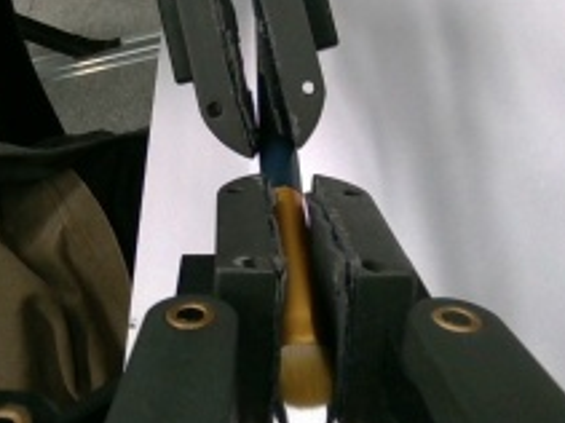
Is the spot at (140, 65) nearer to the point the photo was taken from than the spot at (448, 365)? No
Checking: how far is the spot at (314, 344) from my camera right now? From where the picture was taken, the spot at (314, 344) is about 0.08 meters away.
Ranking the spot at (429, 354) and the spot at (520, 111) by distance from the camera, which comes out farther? Depth comparison of the spot at (429, 354) and the spot at (520, 111): the farther is the spot at (520, 111).
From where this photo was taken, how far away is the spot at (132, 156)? The estimated depth of the spot at (132, 156) from the camera is 0.38 meters.
